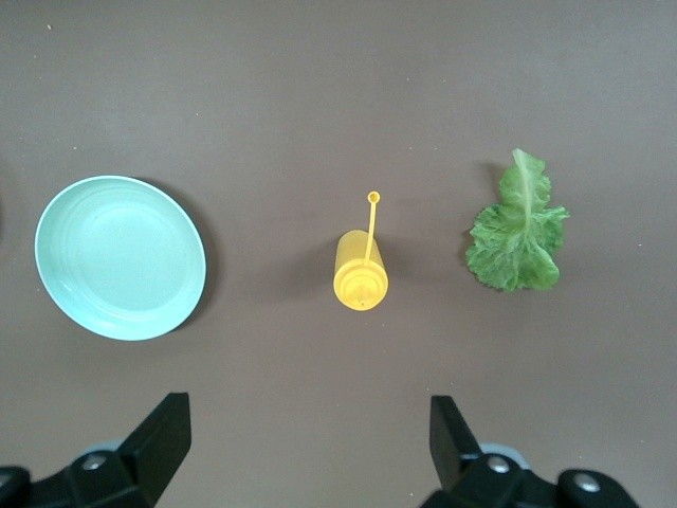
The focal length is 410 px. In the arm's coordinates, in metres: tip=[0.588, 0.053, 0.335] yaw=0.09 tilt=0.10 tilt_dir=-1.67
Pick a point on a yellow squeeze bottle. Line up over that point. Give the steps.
Yellow squeeze bottle: at (361, 277)
Where the gripper would land: (332, 258)
Error right in the picture ≈ 0.026 m
Error up in the picture ≈ 0.003 m
Picture right, in the arm's axes = (cos(yaw), sin(yaw)) = (cos(0.09), sin(0.09)) = (0.996, 0.090)
Picture up, in the arm's axes = (-sin(yaw), cos(yaw)) = (-0.090, 0.996)
Move = error right · picture right + error up · picture up = 0.026 · (0.996, 0.090) + 0.003 · (-0.090, 0.996) = (0.026, 0.005) m
New position = tip + move = (0.588, 0.053) + (0.026, 0.005) = (0.614, 0.058) m
Length of the move = √(0.026² + 0.005²) = 0.026 m
Lined up to begin with (within 0.02 m)? 0.026 ≥ 0.02, so no
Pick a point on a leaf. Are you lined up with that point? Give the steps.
Leaf: at (518, 237)
Where the gripper would land: (332, 258)
Error right in the picture ≈ 0.213 m
Error up in the picture ≈ 0.012 m
Picture right, in the arm's axes = (cos(yaw), sin(yaw)) = (cos(0.09), sin(0.09)) = (0.996, 0.090)
Picture up, in the arm's axes = (-sin(yaw), cos(yaw)) = (-0.090, 0.996)
Move = error right · picture right + error up · picture up = 0.213 · (0.996, 0.090) + 0.012 · (-0.090, 0.996) = (0.211, 0.031) m
New position = tip + move = (0.588, 0.053) + (0.211, 0.031) = (0.799, 0.084) m
Length of the move = √(0.211² + 0.031²) = 0.213 m
Lined up (within 0.02 m)? 0.213 ≥ 0.02, so no
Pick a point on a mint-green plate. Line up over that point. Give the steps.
Mint-green plate: at (121, 251)
Where the gripper would land: (332, 258)
Error right in the picture ≈ -0.257 m
Error up in the picture ≈ -0.001 m
Picture right, in the arm's axes = (cos(yaw), sin(yaw)) = (cos(0.09), sin(0.09)) = (0.996, 0.090)
Picture up, in the arm's axes = (-sin(yaw), cos(yaw)) = (-0.090, 0.996)
Move = error right · picture right + error up · picture up = -0.257 · (0.996, 0.090) + (-0.001) · (-0.090, 0.996) = (-0.256, -0.024) m
New position = tip + move = (0.588, 0.053) + (-0.256, -0.024) = (0.332, 0.029) m
Length of the move = √((-0.256)² + (-0.024)²) = 0.257 m
Lined up to begin with (within 0.02 m)? 0.257 ≥ 0.02, so no
